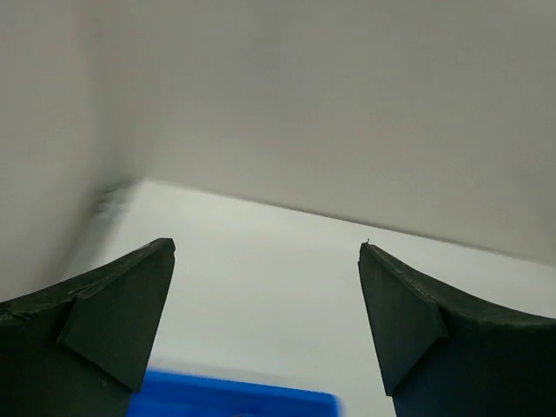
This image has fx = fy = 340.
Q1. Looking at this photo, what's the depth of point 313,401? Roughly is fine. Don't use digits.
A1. three hundred ninety-nine millimetres

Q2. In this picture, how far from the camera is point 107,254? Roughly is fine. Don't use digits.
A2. five hundred forty-seven millimetres

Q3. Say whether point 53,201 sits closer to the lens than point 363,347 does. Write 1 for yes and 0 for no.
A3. 1

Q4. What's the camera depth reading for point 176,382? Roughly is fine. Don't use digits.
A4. three hundred eighty-six millimetres

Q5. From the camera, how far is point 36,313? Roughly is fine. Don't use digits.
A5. sixty-nine millimetres

